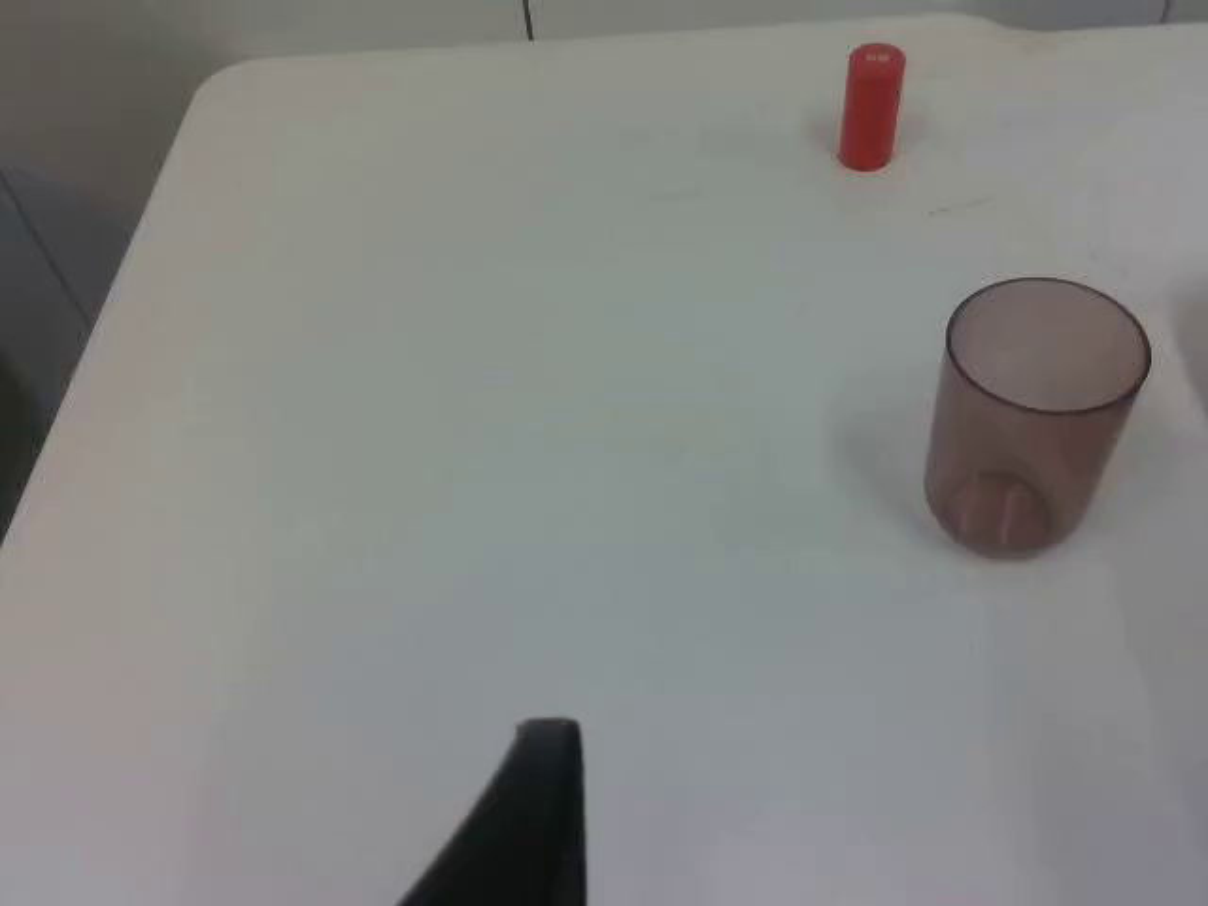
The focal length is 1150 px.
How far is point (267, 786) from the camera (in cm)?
42.8
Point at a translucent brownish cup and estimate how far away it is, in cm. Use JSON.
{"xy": [1033, 414], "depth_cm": 39.7}
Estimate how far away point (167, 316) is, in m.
0.60
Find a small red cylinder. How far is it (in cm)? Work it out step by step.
Pixel: (871, 108)
Edge pixels: (865, 170), (878, 44)
Size in pixels = sqrt((878 - 865)**2 + (170 - 44)**2) = 127 px
Physical size ~ 6.5 cm
Depth = focal length * physical size / size in pixels = 1150 * 6.5 / 127 = 58.9 cm
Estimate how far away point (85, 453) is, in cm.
54.6
